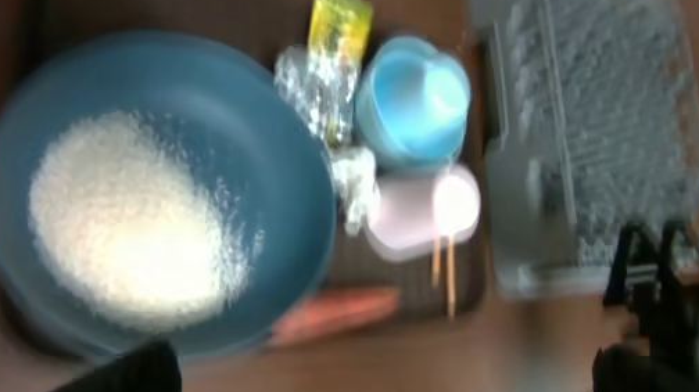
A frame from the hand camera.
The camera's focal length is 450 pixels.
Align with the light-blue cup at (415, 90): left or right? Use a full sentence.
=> Relative to the gripper, the light-blue cup at (415, 90) is on the right.
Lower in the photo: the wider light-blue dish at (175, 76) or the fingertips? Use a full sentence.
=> In the photo, the fingertips appear lower than the wider light-blue dish at (175, 76).
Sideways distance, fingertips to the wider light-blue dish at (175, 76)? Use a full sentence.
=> The TCP must translate sideways to align with the wider light-blue dish at (175, 76), by 15.3 cm left.
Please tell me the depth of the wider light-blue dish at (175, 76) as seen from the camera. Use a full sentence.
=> The wider light-blue dish at (175, 76) lies at roughly 32.6 cm from the camera.
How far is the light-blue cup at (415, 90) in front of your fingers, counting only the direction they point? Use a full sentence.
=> For the fingertips to be even with the light-blue cup at (415, 90), the arm must advance 31.0 cm.
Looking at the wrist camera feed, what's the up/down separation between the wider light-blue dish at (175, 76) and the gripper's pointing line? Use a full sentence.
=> To bring the jaws onto the wider light-blue dish at (175, 76) vertically in the wrist view, the gripper should travel 1.5 cm up.
